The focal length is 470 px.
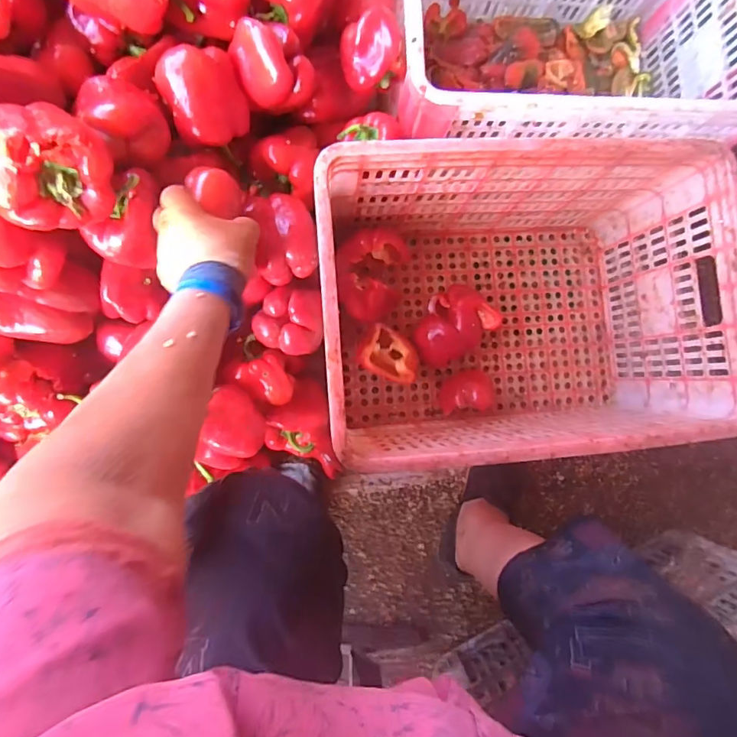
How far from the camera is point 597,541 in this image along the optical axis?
0.51 m

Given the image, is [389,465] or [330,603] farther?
[389,465]

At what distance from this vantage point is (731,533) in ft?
2.76

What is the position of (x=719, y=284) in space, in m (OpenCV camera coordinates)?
(0.440, -0.106, 0.566)

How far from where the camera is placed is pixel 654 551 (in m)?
0.80

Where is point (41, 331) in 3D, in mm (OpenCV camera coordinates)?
(-355, -42, 522)

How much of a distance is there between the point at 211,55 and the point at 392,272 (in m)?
0.39

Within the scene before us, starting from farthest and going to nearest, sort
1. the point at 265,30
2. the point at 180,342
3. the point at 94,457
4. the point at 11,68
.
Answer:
the point at 265,30 > the point at 11,68 > the point at 180,342 > the point at 94,457

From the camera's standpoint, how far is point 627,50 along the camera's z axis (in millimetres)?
800

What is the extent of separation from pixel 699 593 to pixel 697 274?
1.476 ft

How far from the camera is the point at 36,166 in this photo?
38.7cm

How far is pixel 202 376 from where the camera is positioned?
351 millimetres

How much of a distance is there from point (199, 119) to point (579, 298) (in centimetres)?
64.8

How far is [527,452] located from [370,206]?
38.6 centimetres

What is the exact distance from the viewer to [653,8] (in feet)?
2.49

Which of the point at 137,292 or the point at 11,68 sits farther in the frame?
the point at 137,292

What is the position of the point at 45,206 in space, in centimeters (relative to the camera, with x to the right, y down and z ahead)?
(-27.9, -14.1, 40.8)

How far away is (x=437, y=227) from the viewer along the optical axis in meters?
0.77

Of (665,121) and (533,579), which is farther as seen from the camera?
(665,121)

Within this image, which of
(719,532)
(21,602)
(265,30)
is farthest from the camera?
(719,532)

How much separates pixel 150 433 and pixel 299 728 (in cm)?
17.5

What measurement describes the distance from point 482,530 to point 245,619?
439mm

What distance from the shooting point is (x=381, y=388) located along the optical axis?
76.5 cm
